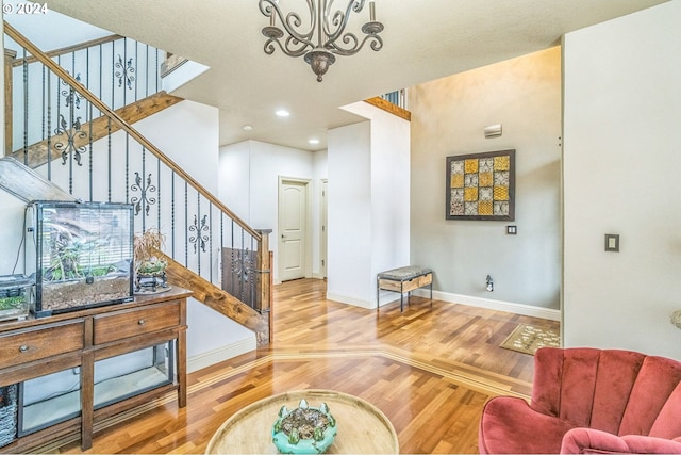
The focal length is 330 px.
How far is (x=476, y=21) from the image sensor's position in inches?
86.7

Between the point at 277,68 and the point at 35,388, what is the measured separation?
2935 mm

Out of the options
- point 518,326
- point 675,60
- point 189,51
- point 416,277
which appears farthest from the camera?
point 416,277

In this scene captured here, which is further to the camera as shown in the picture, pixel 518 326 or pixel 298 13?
pixel 518 326

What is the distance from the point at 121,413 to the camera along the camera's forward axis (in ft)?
7.44

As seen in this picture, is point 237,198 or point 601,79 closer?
point 601,79

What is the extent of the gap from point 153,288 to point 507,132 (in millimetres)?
4556

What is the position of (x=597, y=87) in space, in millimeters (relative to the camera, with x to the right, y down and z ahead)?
(1713, -929, 2201)

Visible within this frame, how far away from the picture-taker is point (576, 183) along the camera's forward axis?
7.53ft

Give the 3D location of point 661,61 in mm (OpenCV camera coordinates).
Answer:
(1947, -1007, 2004)

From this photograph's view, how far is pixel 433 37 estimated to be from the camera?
94.7 inches

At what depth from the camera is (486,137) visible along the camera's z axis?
4.69 m

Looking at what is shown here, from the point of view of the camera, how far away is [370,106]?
4629 millimetres

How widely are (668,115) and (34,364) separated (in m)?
3.87

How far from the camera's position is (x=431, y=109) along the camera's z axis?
205 inches

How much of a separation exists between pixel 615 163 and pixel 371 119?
3068mm

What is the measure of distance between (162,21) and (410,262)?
4.52m

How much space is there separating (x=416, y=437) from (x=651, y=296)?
1.70 meters

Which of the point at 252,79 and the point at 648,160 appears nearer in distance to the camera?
the point at 648,160

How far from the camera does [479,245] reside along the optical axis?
15.8ft

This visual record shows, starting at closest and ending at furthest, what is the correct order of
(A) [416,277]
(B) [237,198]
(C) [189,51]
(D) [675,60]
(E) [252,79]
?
(D) [675,60]
(C) [189,51]
(E) [252,79]
(A) [416,277]
(B) [237,198]

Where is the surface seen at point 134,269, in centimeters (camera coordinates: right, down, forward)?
(-148, 30, 238)

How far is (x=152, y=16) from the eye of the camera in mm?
2156
